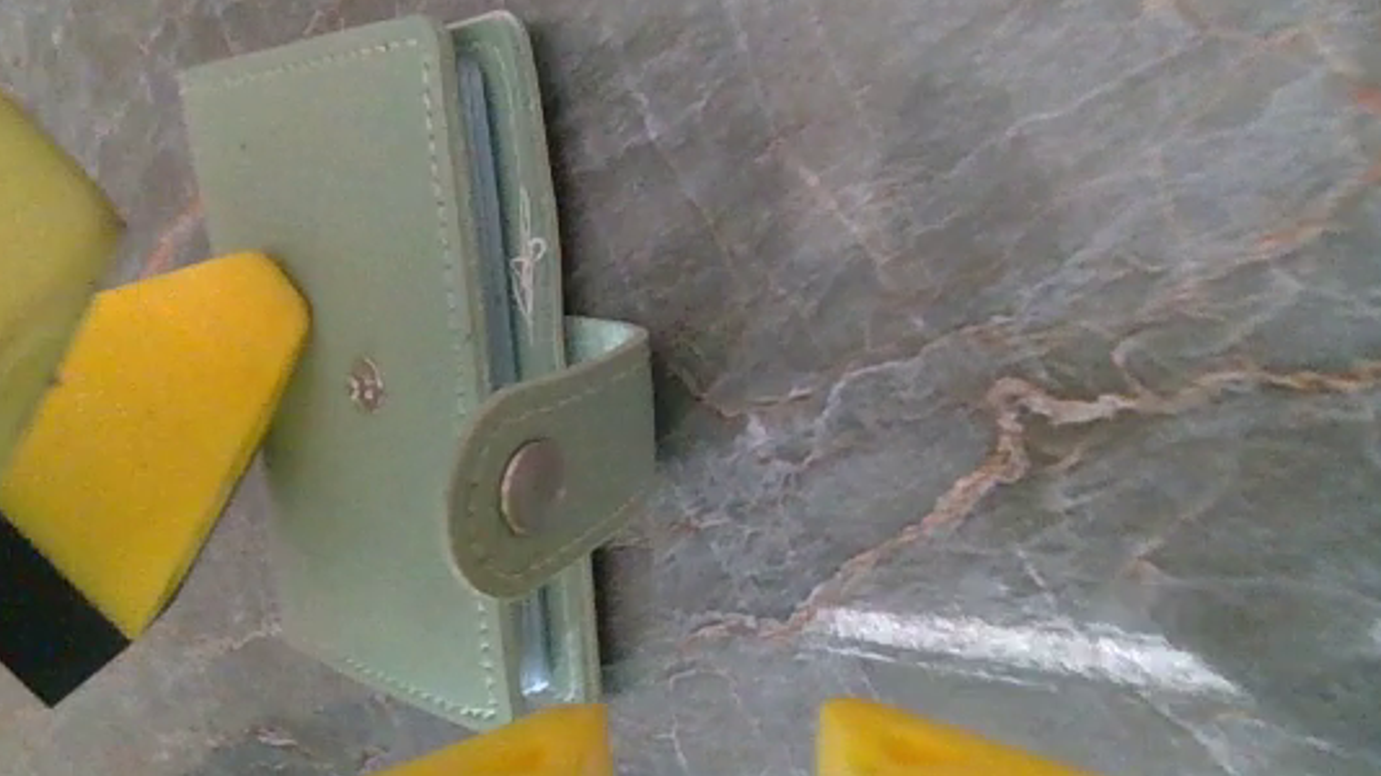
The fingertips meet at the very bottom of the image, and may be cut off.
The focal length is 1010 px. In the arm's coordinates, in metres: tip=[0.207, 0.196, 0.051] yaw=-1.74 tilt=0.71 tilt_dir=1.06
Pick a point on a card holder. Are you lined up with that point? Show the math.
Card holder: at (358, 311)
Where the gripper would land, going straight down: (906, 598)
Offset right in the picture ≈ -0.085 m
Offset up in the picture ≈ 0.028 m
Picture right, in the arm's axes = (cos(yaw), sin(yaw)) = (cos(-1.74), sin(-1.74)) = (-0.168, -0.986)
Picture up, in the arm's axes = (-sin(yaw), cos(yaw)) = (0.986, -0.168)
Move = offset right * picture right + offset up * picture up = -0.085 * (-0.168, -0.986) + 0.028 * (0.986, -0.168) = (0.042, 0.079) m
Target = tip + move = (0.207, 0.196) + (0.042, 0.079) = (0.249, 0.275) m
Distance to move = sqrt(0.042^2 + 0.079^2) = 0.089 m
Lined up (within 0.02 m)? 0.089 >= 0.02, so no
